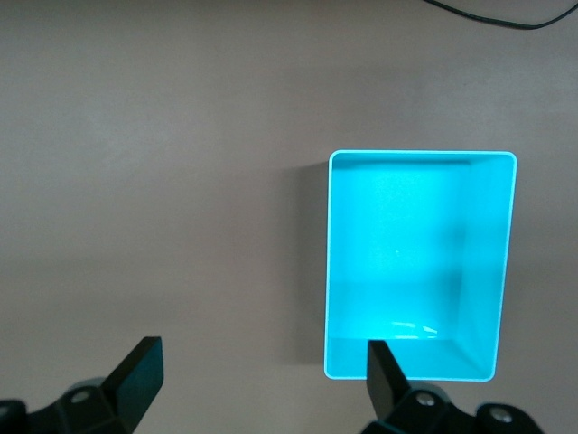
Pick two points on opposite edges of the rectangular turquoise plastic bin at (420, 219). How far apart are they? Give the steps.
Real span ≈ 25.2 cm
Edges: (326, 262), (505, 267)
Span in the image = √((505 - 326)² + (267 - 262)²) = 179 px
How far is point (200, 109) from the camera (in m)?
0.541
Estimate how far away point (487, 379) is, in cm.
47.2
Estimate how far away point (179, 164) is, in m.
0.555
